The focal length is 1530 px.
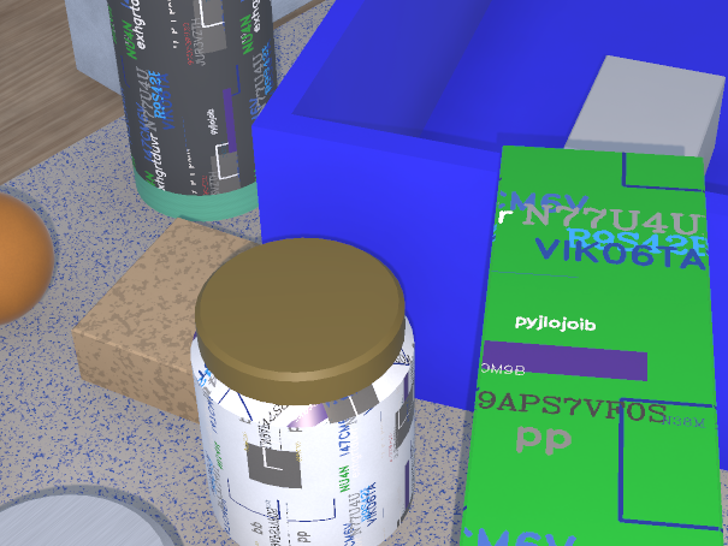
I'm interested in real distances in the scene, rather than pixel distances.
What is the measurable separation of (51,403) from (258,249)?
0.443 feet

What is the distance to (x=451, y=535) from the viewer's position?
1.824 feet

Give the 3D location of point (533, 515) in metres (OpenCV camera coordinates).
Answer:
(0.041, 0.058, 0.369)

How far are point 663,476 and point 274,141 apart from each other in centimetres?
22.1

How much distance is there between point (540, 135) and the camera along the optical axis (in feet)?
2.40

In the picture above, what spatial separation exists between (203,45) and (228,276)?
5.91 inches

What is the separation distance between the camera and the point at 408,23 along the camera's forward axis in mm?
674

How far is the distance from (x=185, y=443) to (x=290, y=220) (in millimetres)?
98

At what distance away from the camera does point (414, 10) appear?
67.9 centimetres

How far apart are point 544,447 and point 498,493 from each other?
19 mm

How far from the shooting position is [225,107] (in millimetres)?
656

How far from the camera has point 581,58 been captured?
78.0 centimetres

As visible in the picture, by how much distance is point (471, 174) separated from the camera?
1.723 feet

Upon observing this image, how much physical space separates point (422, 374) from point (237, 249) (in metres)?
0.10

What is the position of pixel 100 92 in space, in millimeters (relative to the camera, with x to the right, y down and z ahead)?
(-379, -260, 2205)

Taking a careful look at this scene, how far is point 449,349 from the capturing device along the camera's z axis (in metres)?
0.58

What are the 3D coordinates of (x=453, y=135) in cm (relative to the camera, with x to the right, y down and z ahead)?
(4.3, -6.6, 73.3)

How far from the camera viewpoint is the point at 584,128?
666mm
